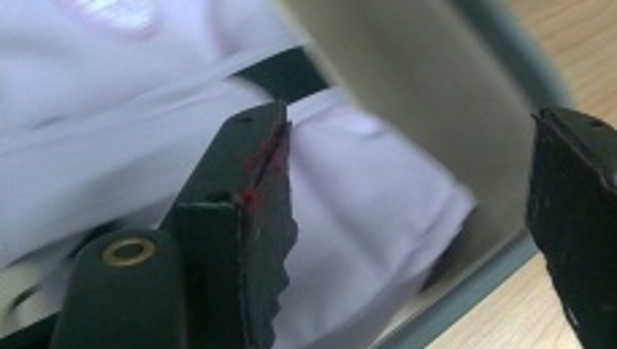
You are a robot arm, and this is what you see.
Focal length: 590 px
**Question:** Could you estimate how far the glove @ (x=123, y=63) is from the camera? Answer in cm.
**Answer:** roughly 14.7 cm

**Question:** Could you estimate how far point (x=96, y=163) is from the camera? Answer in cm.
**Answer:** roughly 13.0 cm

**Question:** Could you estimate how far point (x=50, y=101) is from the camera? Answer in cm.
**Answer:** roughly 14.1 cm

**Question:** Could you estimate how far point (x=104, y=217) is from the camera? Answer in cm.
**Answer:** roughly 12.6 cm

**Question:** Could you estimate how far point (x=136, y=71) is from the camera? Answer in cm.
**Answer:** roughly 14.8 cm

